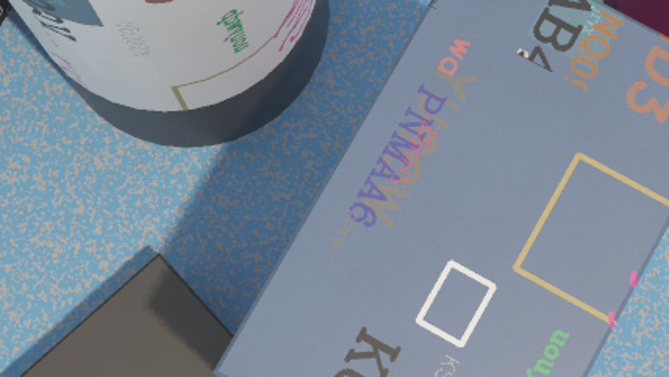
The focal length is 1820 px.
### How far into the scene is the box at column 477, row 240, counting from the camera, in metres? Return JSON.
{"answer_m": 0.316}

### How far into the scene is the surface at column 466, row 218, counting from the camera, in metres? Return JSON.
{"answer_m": 0.317}

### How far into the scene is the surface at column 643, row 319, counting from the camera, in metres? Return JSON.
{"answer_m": 0.478}

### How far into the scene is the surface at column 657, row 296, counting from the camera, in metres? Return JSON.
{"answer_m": 0.479}

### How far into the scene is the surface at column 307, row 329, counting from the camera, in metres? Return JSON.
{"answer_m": 0.315}

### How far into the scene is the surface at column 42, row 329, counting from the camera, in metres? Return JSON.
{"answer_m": 0.486}

